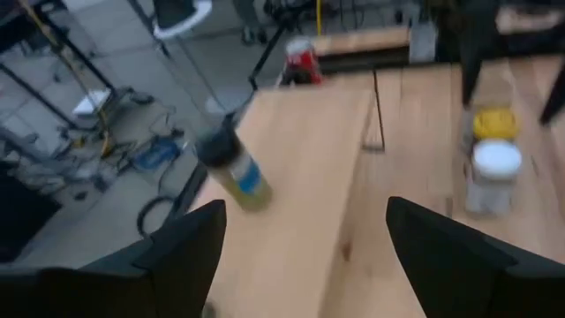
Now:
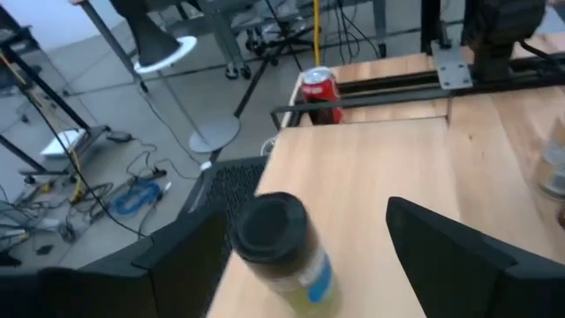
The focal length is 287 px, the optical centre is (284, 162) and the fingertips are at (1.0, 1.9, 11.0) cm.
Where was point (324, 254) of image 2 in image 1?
[251, 161]
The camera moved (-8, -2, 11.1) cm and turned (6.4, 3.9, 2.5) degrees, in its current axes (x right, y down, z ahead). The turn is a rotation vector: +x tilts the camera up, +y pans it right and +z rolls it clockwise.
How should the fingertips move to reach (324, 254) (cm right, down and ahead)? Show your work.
Same point in image 1: (251, 161)
Lens distortion: small
With the camera's turn undone = (251, 161) rotated by (-6.4, -3.9, -2.5) degrees = (231, 195)
Shift in x = 231 - 324 = -93 px
Pixels from centre = 231 - 284 = -53 px
Depth = (focal length * move right - pixels from centre * move ahead) / shift = (287 * (-8) - (-53) * 11.1) / (-93) = (-2296 - (-588.3)) / (-93) = -1707.7 / (-93) = 18.4 cm
Right of the camera = (x - centre x) * depth / focal length = (324 - 284) * 18.4 / 287 = 2.6 cm
Down from the camera = (y - centre y) * depth / focal length = (254 - 162) * 18.4 / 287 = 5.9 cm
From the fingertips = (right, down, depth) - fingertips = (2.6, 5.9, 18.4) - (1.0, 1.9, 11.0) = (1.6, 4.0, 7.4) cm
Would closing now pinch that exact spot? no
